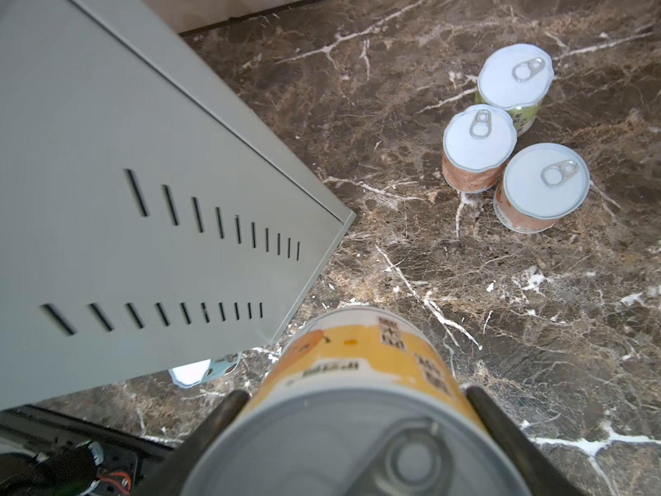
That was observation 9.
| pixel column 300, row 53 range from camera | 19 inches |
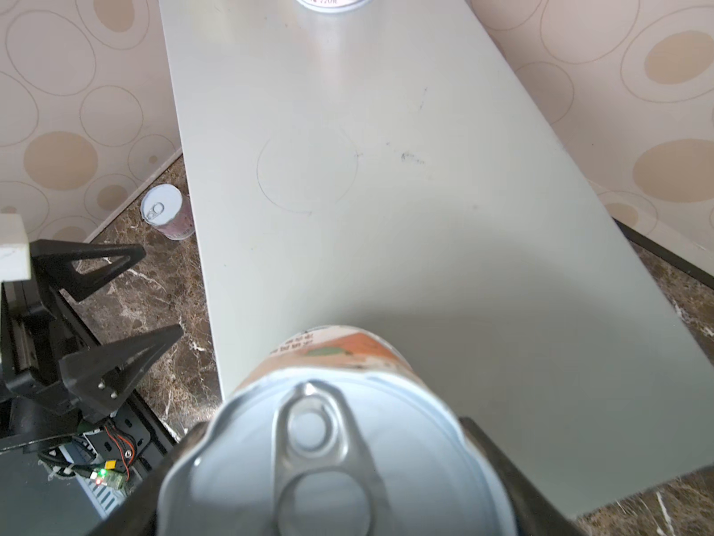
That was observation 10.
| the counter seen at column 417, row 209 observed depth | 6 inches |
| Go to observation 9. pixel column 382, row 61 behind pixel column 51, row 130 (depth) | 12 inches |
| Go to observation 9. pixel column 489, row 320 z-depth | 12 inches |
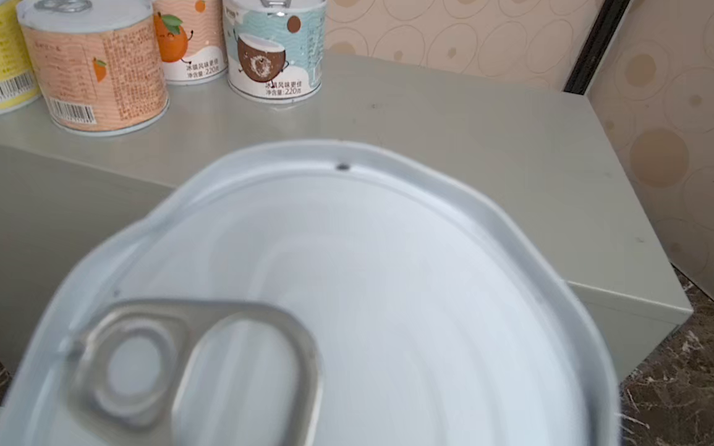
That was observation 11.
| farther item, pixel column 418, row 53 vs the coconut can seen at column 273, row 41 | pixel column 418, row 53 |
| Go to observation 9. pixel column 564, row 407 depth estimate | 11 inches |
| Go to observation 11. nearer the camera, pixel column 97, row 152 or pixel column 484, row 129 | pixel column 97, row 152 |
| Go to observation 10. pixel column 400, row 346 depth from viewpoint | 6 inches |
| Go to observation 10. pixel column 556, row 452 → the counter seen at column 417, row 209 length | 5 inches |
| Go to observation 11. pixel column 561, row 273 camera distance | 8 inches |
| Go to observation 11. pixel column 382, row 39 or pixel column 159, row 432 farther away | pixel column 382, row 39 |
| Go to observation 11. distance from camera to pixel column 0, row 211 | 11 inches |
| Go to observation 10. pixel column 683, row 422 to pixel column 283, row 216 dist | 8 inches |
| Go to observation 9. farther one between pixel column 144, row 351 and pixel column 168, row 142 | pixel column 144, row 351 |
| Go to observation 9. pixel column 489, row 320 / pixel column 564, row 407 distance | 4 inches |
